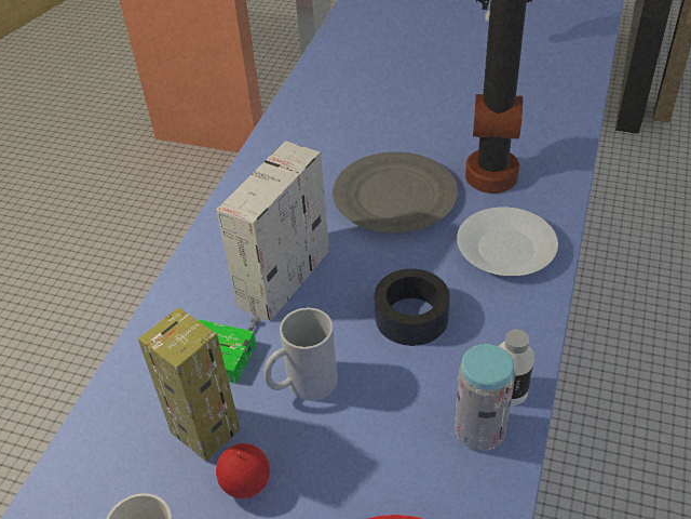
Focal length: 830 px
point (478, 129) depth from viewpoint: 136cm.
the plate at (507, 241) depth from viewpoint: 135cm.
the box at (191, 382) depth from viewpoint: 98cm.
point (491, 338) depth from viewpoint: 121cm.
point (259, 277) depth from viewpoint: 119cm.
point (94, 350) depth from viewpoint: 205cm.
